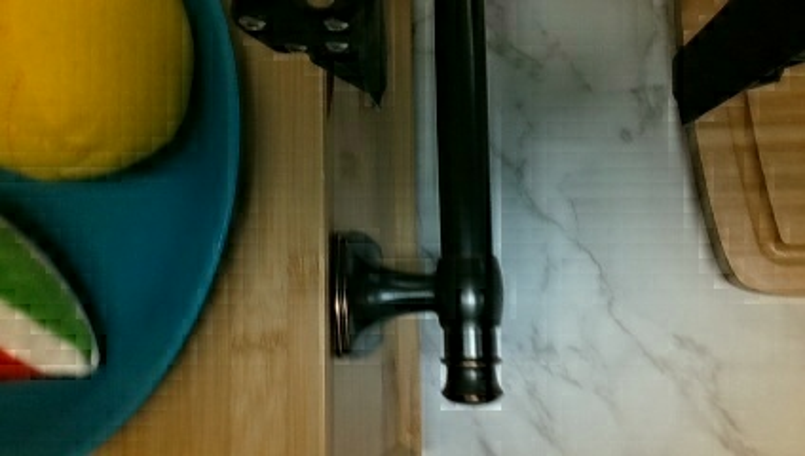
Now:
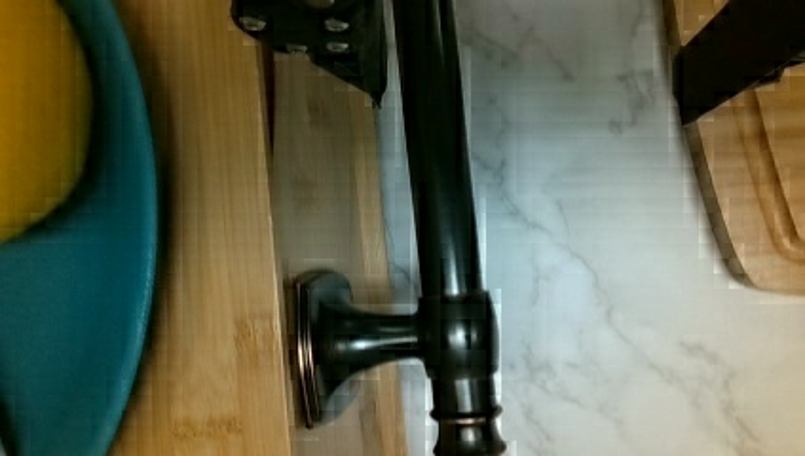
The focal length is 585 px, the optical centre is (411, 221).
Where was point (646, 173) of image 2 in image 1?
[651, 180]
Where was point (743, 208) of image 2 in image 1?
[732, 209]
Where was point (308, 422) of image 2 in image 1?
[339, 353]
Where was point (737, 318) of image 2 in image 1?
[726, 314]
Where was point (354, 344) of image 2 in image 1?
[381, 295]
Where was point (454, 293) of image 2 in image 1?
[468, 256]
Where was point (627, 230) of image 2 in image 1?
[631, 229]
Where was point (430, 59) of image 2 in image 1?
[463, 61]
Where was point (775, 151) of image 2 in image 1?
[764, 161]
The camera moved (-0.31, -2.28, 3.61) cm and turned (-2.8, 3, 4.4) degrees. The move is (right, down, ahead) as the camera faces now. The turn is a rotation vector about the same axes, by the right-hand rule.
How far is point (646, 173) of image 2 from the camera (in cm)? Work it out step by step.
Same point in image 1: (651, 180)
Lens distortion: small
Without the rotation = (651, 180) rotated by (2.8, -3, -4.4) degrees = (612, 135)
Shift in y = 135 - 173 = -38 px
Pixels from centre = 135 - 221 = -86 px
Depth = (focal length * move down - pixels from centre * move ahead) / shift = (585 * (-2.28) - (-86) * 3.61) / (-38) = (-1333.8 - (-310.46)) / (-38) = -1023.34 / (-38) = 26.9 cm
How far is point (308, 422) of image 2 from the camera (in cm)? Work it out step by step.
Same point in image 1: (339, 353)
Lens distortion: small
Without the rotation = (339, 353) rotated by (2.8, -3, -4.4) degrees = (318, 330)
Shift in y = 330 - 422 = -92 px
Pixels from centre = 330 - 221 = 109 px
Depth = (focal length * move down - pixels from centre * move ahead) / shift = (585 * (-2.28) - 109 * 3.61) / (-92) = (-1333.8 - 393.49) / (-92) = -1727.29 / (-92) = 18.8 cm
